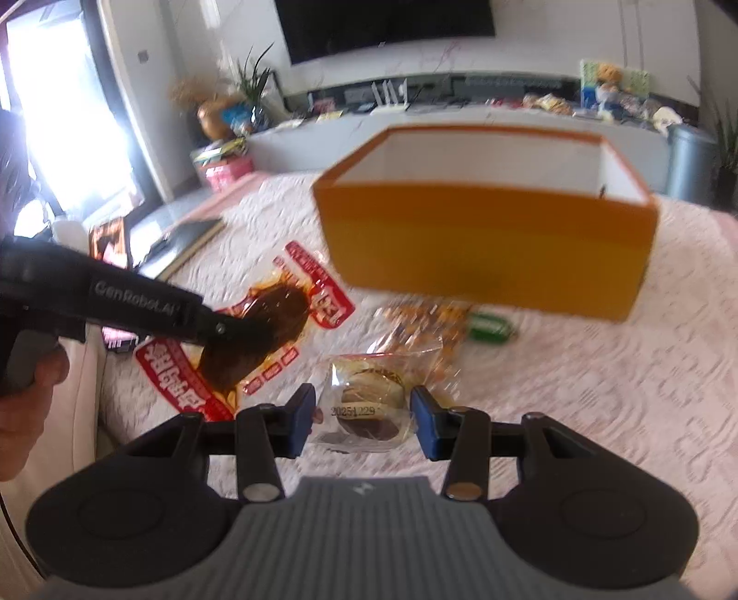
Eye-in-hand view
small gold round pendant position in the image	Not in the image
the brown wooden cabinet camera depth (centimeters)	Not in frame
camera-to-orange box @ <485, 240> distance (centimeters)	26
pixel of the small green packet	<491, 325>
